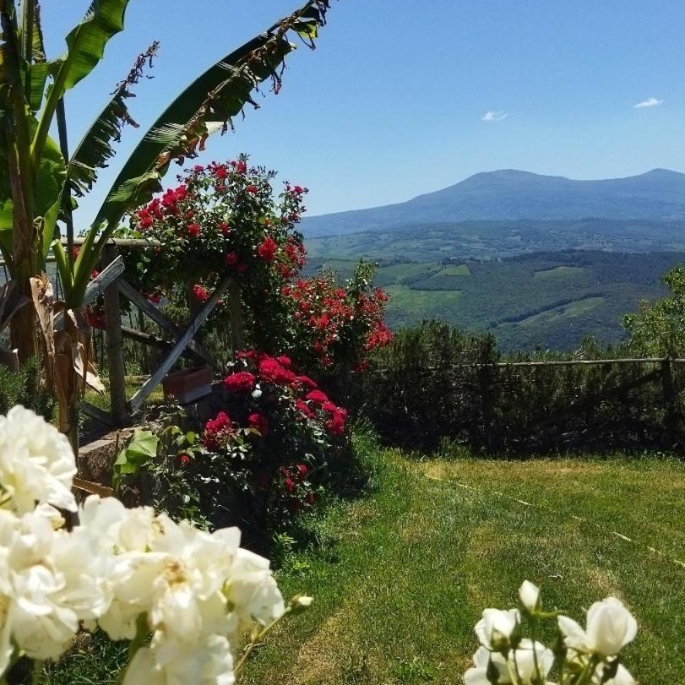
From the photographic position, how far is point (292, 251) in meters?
7.54

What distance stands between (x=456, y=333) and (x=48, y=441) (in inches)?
378

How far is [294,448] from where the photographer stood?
20.1 ft

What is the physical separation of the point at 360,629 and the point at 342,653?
30cm

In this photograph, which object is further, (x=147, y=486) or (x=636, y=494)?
(x=636, y=494)

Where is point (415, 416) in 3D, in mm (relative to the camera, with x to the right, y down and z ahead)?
(926, 944, 10086)

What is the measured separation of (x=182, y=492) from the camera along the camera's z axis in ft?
16.5

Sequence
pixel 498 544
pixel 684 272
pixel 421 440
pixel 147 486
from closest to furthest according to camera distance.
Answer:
pixel 147 486 < pixel 498 544 < pixel 421 440 < pixel 684 272

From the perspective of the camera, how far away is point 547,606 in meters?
4.70

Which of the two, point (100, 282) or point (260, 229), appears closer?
point (100, 282)

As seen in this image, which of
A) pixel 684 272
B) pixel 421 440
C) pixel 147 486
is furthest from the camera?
pixel 684 272

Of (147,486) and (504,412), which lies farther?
(504,412)

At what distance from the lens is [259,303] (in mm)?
7252

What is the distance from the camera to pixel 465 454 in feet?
32.4

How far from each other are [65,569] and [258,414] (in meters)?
5.38

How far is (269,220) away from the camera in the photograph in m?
6.89

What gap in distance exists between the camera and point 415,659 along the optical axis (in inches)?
167

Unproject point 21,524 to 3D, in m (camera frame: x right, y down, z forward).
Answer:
(-0.25, 0.14, 0.62)

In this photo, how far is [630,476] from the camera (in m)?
8.80

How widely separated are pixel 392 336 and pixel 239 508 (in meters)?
4.49

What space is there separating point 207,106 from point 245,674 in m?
3.38

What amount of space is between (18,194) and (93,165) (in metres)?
1.20

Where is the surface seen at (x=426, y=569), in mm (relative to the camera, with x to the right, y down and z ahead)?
(579, 1570, 5513)
